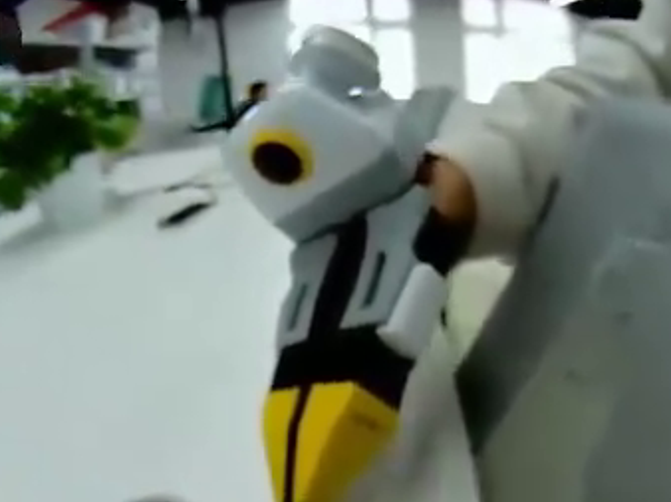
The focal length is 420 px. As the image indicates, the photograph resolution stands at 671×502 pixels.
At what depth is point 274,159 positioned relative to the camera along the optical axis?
17.3 cm

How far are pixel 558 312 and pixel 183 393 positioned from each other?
0.710 feet

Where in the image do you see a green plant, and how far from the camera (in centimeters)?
(44,135), 57.4 centimeters

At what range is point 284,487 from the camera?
129mm

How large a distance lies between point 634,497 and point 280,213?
189mm

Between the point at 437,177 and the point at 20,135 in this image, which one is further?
the point at 20,135

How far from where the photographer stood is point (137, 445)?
0.190 meters

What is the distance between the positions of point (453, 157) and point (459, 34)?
5287 millimetres

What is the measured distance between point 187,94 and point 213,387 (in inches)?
203.45

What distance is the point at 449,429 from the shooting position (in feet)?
0.656

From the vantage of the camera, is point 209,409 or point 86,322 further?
point 86,322

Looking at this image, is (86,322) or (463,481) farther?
(86,322)

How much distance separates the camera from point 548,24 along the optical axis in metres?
4.317

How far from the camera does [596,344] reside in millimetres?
158

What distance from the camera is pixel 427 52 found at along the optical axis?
183.96 inches

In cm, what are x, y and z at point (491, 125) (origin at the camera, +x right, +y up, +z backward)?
(9.1, 7.6, -23.0)

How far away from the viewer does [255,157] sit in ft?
0.573

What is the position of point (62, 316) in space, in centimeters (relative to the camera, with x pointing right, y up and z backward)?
(-25.8, -5.2, -33.8)
